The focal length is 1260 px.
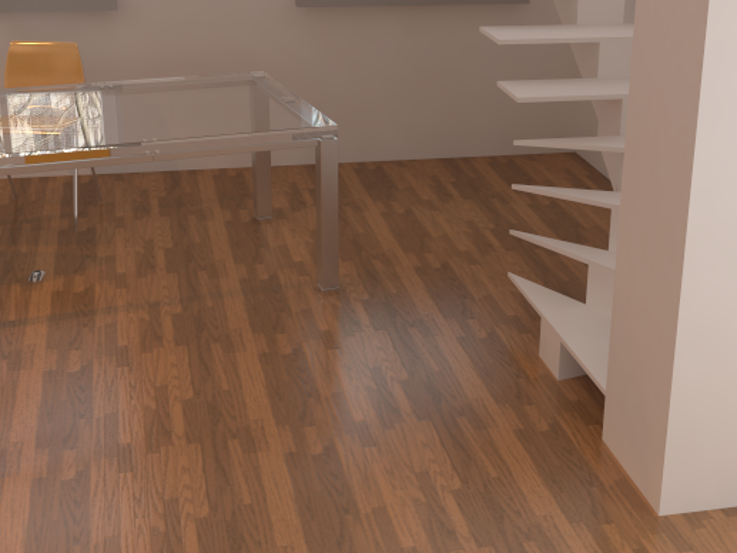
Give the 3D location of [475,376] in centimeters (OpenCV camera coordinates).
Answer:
(41, 38, 479)

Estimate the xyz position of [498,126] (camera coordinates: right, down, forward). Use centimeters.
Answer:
(78, -90, 752)

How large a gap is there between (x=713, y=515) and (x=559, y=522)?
0.49 metres

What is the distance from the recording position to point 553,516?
388 centimetres

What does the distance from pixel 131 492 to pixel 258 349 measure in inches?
43.3

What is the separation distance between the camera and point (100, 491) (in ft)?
13.3

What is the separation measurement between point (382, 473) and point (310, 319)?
1.29m

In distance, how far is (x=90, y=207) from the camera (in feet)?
21.8

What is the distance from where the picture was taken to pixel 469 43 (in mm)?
7305

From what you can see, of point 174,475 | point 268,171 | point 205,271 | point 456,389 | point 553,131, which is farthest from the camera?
point 553,131

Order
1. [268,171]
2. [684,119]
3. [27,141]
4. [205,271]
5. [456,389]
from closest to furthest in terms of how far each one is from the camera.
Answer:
[684,119], [456,389], [27,141], [205,271], [268,171]

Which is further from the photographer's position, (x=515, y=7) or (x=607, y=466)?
(x=515, y=7)

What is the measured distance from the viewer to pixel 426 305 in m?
5.43

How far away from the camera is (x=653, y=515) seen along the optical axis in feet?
12.7

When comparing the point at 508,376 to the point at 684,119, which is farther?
the point at 508,376

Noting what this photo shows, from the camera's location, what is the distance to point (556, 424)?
4436 mm

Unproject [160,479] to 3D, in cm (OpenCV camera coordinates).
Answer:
(-66, 65, 411)

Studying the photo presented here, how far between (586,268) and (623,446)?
1.82 m

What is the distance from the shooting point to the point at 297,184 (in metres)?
7.03

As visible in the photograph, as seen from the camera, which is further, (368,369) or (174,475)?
(368,369)

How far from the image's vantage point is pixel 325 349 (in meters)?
5.02

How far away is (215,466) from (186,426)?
304 millimetres

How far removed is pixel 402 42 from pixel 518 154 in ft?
3.31
